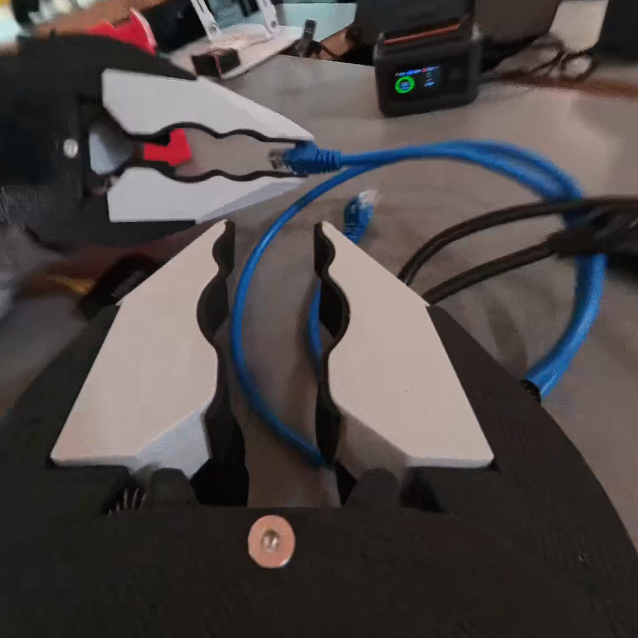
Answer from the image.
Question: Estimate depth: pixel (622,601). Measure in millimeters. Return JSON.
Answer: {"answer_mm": 58}

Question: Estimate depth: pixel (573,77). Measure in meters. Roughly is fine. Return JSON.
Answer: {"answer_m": 0.31}

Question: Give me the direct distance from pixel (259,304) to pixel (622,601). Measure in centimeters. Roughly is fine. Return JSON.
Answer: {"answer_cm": 19}

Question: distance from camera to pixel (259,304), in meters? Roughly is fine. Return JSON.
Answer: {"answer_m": 0.23}

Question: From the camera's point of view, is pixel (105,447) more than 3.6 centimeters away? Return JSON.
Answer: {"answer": true}

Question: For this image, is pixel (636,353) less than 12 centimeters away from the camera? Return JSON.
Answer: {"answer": false}

